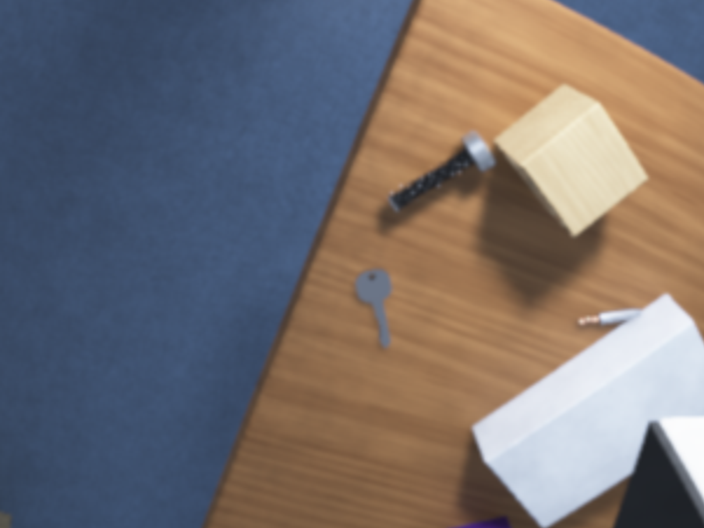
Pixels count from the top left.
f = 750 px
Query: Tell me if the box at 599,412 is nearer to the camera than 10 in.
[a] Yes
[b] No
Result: b
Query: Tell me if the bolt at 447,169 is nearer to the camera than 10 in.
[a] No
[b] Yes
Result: a
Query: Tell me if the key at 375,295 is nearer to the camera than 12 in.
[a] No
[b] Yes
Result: a
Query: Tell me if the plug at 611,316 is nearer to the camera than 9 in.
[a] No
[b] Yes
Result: a
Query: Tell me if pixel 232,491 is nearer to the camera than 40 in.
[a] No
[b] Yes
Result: b
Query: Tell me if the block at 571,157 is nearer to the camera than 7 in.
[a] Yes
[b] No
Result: b
